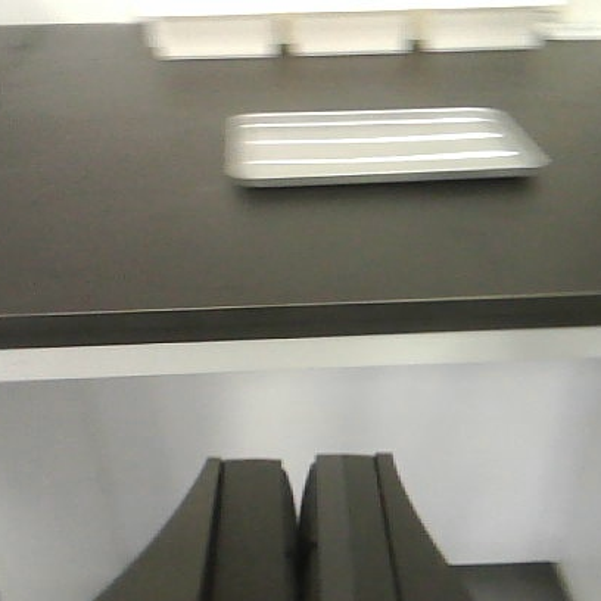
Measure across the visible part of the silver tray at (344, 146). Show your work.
Real size: about 25.6 cm
Opposite edges: (226, 151), (531, 139)
Size in the image = sqrt((531 - 226)^2 + (151 - 139)^2) = 305 px
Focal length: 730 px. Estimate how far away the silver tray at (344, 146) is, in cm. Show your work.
Distance = focal length * real size / size in the image = 730 * 25.6 / 305 = 61.3 cm
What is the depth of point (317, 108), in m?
0.684
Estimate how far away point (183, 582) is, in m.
0.086
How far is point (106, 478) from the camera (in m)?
1.024
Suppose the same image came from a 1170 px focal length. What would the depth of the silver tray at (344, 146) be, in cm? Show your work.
Distance = focal length * real size / size in the image = 1170 * 25.6 / 305 = 98.2 cm
